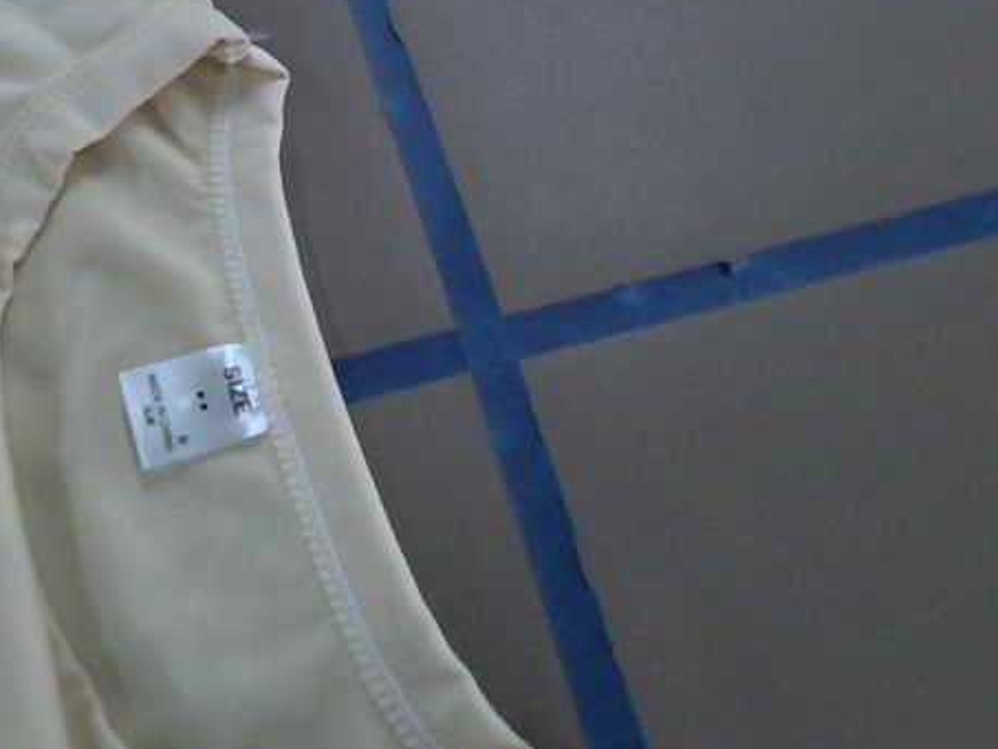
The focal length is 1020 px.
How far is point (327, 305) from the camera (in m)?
0.215
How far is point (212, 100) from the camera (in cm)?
23.7
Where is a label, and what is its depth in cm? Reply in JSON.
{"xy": [194, 404], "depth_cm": 20.0}
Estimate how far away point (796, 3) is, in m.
0.239
